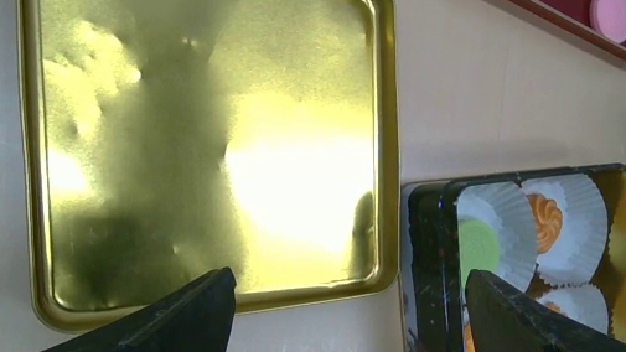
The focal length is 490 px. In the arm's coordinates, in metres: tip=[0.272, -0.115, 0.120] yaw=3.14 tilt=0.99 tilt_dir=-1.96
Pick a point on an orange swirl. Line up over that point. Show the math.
Orange swirl: at (548, 218)
Going straight down, the gripper lands at: (249, 258)
Gap right in the image ≈ 0.200 m
Gap up in the image ≈ 0.018 m
Image right, in the arm's axes = (cos(yaw), sin(yaw)) = (cos(3.14), sin(3.14)) = (-1.000, 0.002)
Image up, in the arm's axes = (-sin(yaw), cos(yaw)) = (-0.002, -1.000)
Move = gap right × image right + gap up × image up = 0.200 × (-1.000, 0.002) + 0.018 × (-0.002, -1.000) = (-0.200, -0.018) m
Target = tip + move = (0.272, -0.115) + (-0.200, -0.018) = (0.072, -0.133) m
Distance to move = √((-0.200)² + (-0.018)²) = 0.201 m
Lined up already (within 0.02 m)? 0.201 ≥ 0.02, so no
